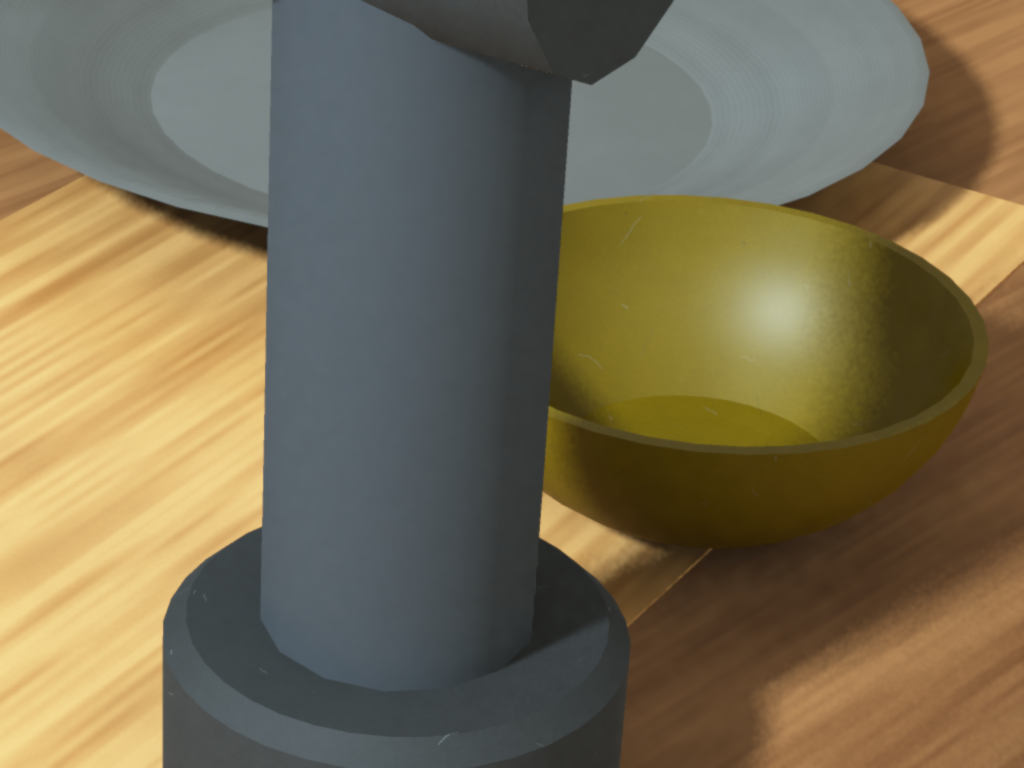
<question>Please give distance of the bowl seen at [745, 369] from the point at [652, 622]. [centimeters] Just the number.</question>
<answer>9.0</answer>
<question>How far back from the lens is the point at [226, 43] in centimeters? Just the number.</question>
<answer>81.4</answer>
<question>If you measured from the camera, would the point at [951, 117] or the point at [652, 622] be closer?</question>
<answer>point at [652, 622]</answer>
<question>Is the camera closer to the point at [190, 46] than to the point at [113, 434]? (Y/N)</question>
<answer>N</answer>
